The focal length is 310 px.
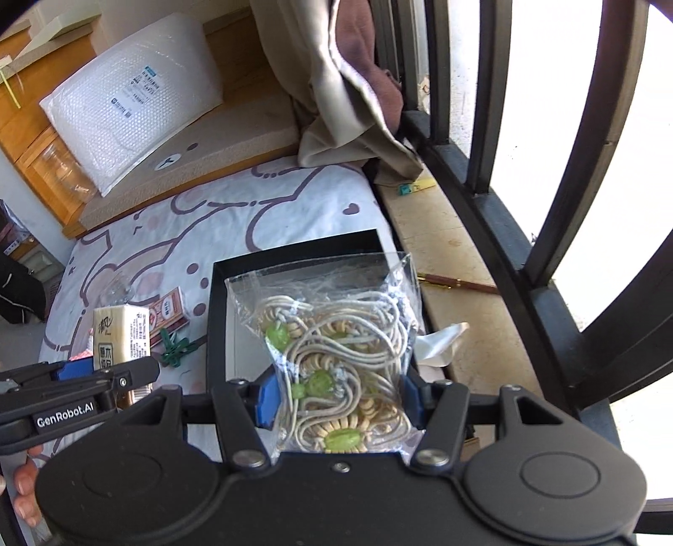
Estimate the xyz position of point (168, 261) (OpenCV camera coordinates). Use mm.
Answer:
(-290, -50, 463)

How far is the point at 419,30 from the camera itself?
36.5 cm

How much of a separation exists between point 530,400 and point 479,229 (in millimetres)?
320

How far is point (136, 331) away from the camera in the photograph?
18.0 cm

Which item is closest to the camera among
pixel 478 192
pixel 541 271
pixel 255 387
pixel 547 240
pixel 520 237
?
pixel 255 387

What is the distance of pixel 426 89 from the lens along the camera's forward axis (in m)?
0.474

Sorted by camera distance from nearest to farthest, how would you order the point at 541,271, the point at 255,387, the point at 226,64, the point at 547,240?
1. the point at 255,387
2. the point at 547,240
3. the point at 541,271
4. the point at 226,64

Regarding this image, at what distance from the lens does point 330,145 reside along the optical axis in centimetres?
49.6

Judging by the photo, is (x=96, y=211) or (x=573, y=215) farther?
(x=96, y=211)

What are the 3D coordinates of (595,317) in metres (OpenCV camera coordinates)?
(0.267, 0.028, 0.251)

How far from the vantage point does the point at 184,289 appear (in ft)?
1.392

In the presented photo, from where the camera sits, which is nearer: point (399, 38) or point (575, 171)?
point (575, 171)

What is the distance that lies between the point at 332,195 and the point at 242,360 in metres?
0.290

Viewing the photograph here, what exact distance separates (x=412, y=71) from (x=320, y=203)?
0.956ft

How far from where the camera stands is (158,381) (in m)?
0.350

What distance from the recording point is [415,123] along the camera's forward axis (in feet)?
1.563

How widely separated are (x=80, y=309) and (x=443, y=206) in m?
0.715

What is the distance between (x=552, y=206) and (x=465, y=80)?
0.227 m

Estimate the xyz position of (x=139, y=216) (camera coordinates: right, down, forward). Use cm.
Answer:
(-43.7, -16.0, 55.7)

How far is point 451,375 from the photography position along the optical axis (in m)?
0.367

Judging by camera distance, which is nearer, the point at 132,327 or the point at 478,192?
the point at 132,327

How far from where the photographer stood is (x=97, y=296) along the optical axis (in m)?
0.456

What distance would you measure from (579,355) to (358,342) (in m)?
0.255
